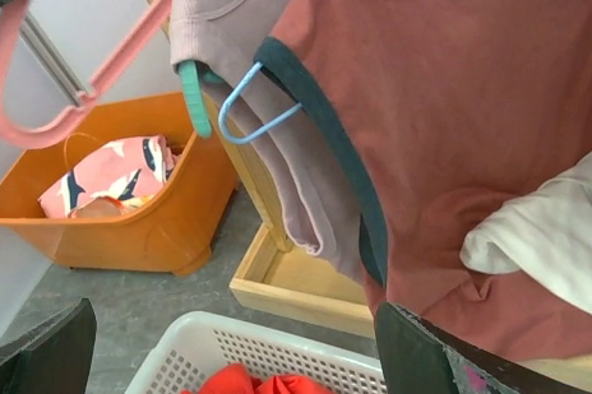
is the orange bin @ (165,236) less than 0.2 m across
No.

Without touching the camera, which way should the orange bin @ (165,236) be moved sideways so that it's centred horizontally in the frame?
Right.

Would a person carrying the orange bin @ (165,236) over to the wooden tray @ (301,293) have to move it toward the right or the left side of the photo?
Right.

